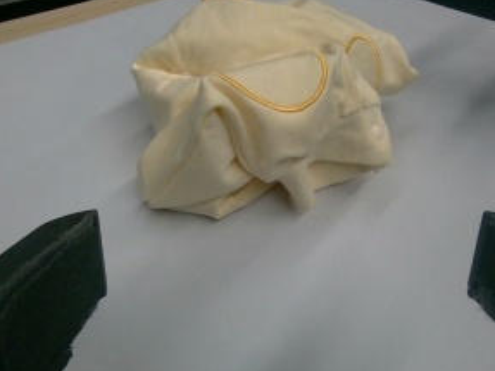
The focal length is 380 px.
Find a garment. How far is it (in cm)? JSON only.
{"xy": [264, 78], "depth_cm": 18.0}
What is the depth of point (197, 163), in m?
0.179
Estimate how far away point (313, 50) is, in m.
0.200
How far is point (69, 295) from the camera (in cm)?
7.2
